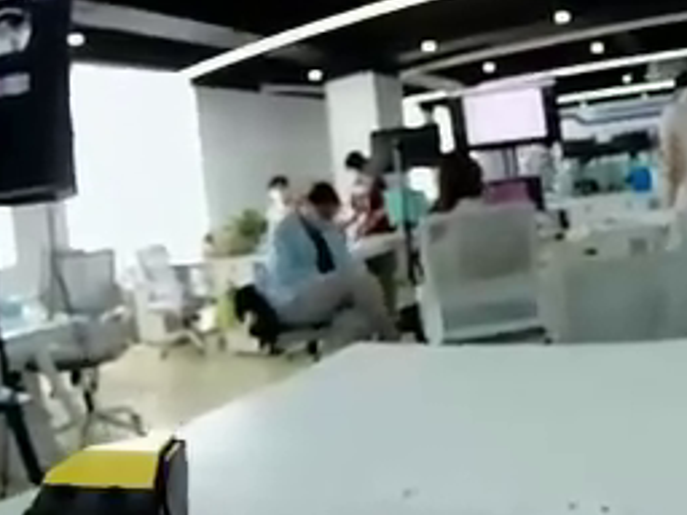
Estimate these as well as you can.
1. Does the spot at column 666, row 325 or the spot at column 111, row 33 sit farther from the camera? Tell me briefly.
The spot at column 111, row 33, by depth.
2. How far is the spot at column 457, row 156 from me, looking through this camera in metres? Tell me briefly.
About 2.47 m.
3. Estimate the distance from the camera to the spot at column 218, row 513. Answer in metres. Answer in a sentence.
The camera is 0.66 m from the spot at column 218, row 513.
4. How far is the spot at column 457, row 156 located from the spot at column 111, row 33 in metres? Tell me briefly.
Somewhere around 3.88 m.
5. What depth does the camera see the spot at column 135, row 422 at in metres? Tell me briefly.
Estimated at 2.90 m.
6. Measure how far the spot at column 84, row 304 and the spot at column 454, row 446 are from each other. Answer in metres. Tell me briefly.
2.69 m or so.
7. What's the depth of the spot at column 84, row 304 in this frame in metres? Tell me briefly.
The depth is 2.93 m.
8. what is distance of the spot at column 454, row 446 to the camera
Answer in metres. Tell me briefly.
Approximately 0.76 m.
